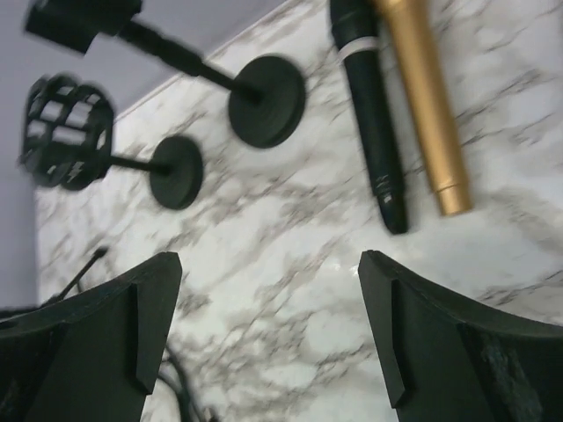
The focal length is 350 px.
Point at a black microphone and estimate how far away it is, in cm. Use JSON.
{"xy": [353, 17], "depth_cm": 30.8}
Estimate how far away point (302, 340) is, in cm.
36.3
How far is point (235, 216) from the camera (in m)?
0.429
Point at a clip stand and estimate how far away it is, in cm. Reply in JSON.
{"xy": [268, 96], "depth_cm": 38.6}
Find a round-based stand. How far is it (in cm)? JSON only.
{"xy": [262, 123], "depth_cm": 39.2}
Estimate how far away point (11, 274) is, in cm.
76.5
